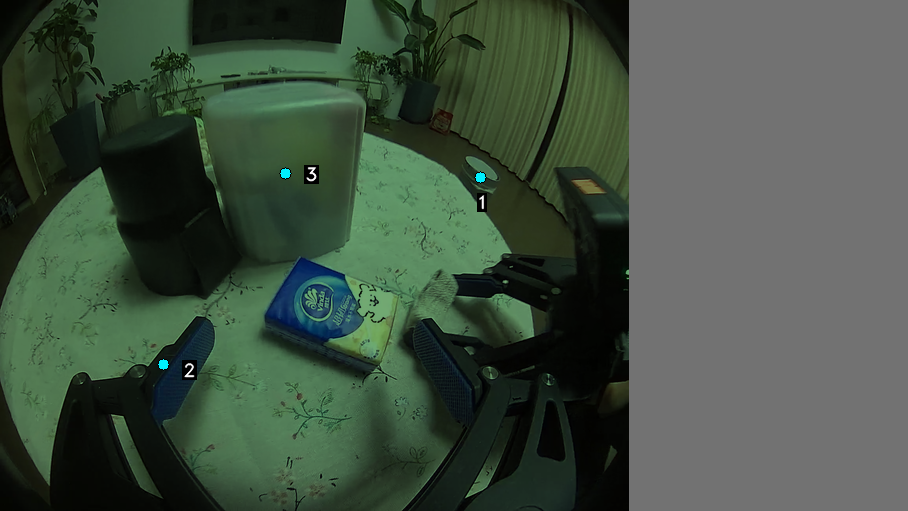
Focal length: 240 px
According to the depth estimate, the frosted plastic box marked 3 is 13.9 cm from the camera.
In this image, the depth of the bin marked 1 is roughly 83.6 cm.
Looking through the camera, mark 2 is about 6.7 cm away.
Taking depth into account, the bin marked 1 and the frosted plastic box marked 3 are 105.4 cm apart.
